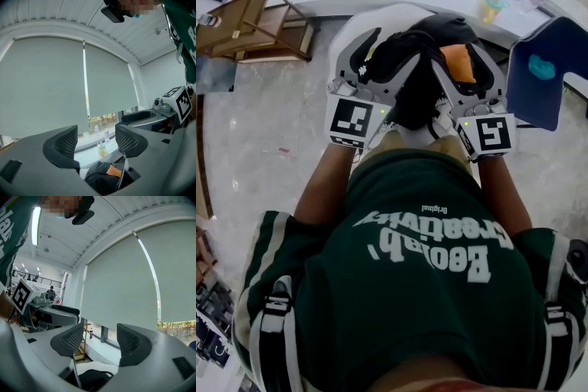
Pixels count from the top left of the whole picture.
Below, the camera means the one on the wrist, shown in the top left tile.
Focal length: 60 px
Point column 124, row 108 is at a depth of 138.7 centimeters.
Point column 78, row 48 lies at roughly 101.0 centimeters from the camera.
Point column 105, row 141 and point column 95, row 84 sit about 106.4 centimeters from each other.
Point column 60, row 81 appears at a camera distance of 74.7 centimeters.
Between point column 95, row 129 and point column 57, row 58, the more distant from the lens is point column 95, row 129.
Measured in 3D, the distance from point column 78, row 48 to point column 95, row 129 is 180.2 centimeters.
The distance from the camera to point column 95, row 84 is 104.9 centimeters.
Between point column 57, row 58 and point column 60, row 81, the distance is 45.8 centimeters.
